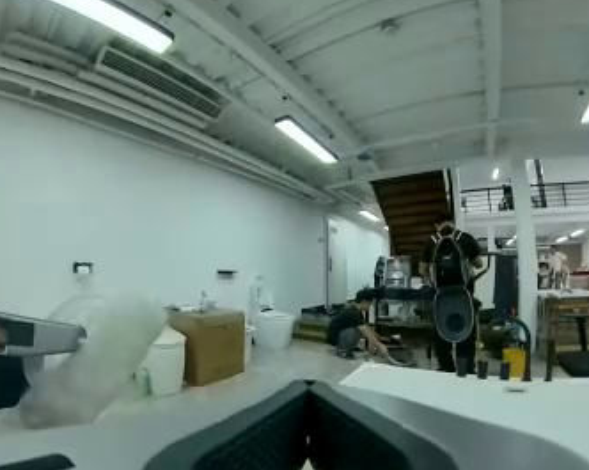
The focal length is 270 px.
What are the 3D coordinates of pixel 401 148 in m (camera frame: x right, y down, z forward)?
(1.552, -1.285, 3.663)

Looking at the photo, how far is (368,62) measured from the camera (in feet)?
6.831

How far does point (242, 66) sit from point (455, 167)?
126.50 inches

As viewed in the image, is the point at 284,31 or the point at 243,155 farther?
the point at 243,155

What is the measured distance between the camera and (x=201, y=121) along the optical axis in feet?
8.643

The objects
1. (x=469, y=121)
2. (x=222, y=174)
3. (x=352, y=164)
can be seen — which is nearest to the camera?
(x=469, y=121)

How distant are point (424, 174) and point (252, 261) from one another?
3.126m

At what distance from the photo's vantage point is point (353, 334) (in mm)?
2988

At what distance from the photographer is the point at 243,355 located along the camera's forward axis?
8.344 ft

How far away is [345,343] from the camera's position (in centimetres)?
300.7

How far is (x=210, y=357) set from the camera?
2.224 metres

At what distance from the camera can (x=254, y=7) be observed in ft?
5.179

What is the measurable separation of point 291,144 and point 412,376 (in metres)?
3.264

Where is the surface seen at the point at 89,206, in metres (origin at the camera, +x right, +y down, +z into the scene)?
(-1.933, -0.290, 2.200)

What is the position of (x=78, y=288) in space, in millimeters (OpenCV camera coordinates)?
(-1963, 455, 2045)

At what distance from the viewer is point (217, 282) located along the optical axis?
3349 millimetres

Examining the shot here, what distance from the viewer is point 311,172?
14.894 feet

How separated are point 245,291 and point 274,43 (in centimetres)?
300.5

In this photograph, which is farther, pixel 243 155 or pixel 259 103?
pixel 243 155

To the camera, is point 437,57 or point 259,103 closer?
point 437,57

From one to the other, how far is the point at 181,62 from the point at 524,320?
4556mm

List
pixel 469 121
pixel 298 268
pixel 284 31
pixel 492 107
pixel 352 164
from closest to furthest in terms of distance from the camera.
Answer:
pixel 284 31 → pixel 492 107 → pixel 469 121 → pixel 352 164 → pixel 298 268

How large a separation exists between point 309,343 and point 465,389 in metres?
3.065
